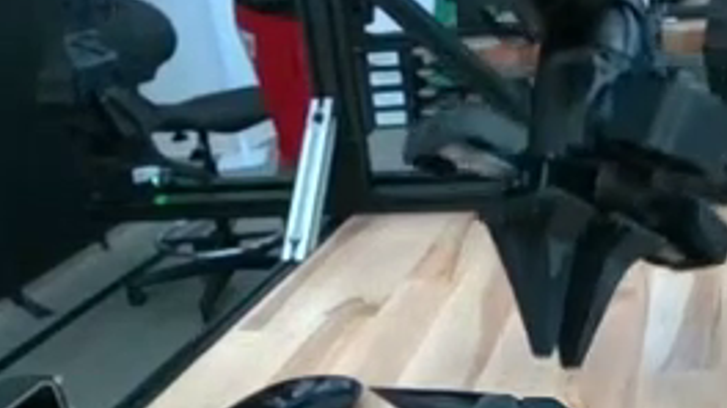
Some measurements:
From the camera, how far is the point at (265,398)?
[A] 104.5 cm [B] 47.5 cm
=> [B]
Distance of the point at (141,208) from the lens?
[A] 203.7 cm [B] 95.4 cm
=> [B]
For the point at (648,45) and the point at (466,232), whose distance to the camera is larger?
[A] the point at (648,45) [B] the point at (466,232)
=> [B]
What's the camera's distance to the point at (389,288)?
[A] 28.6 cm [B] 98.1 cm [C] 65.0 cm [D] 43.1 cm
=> [C]
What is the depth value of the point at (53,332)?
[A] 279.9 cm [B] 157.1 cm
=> [A]
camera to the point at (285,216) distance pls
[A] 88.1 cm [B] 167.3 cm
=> [A]
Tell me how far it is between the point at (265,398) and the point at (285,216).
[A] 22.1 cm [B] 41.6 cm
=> [B]
